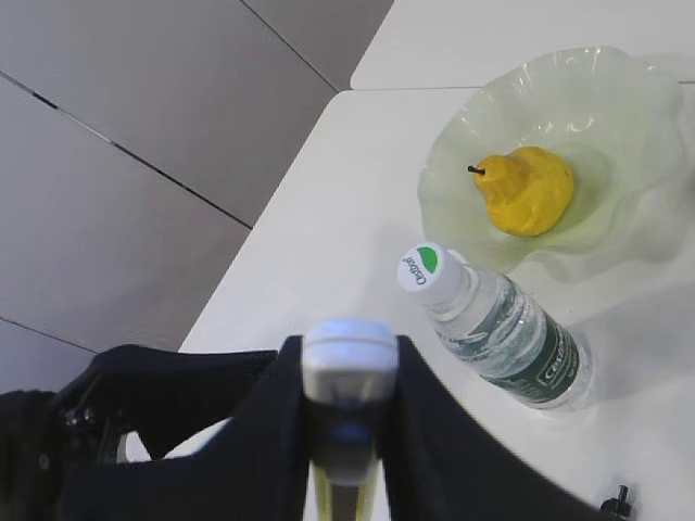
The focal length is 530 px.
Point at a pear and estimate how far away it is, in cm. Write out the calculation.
Location: (527, 190)
Edges: (485, 203), (573, 179)
Size in the image = sqrt((573 - 485)**2 + (203 - 179)**2) = 91 px
True size ~ 7.1 cm
Distance from the camera = focal length * true size / size in the image = 530 * 7.1 / 91 = 41.4 cm
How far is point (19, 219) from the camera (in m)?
0.997
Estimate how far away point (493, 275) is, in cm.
31.6
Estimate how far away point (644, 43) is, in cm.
49.0
